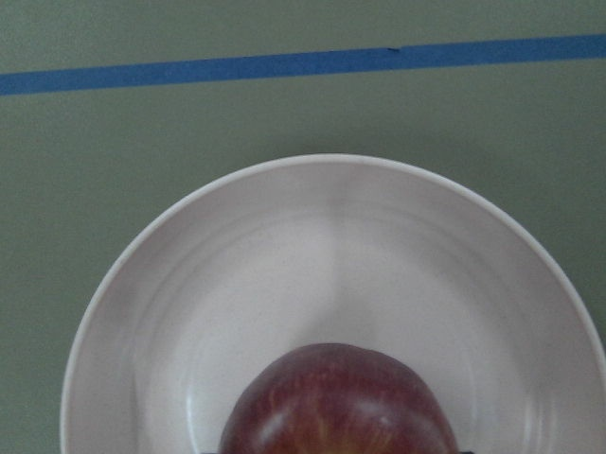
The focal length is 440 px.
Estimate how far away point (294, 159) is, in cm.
16.1
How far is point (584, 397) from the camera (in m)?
0.154
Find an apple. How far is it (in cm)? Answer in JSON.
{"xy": [327, 397], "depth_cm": 13.2}
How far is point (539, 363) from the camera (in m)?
0.164
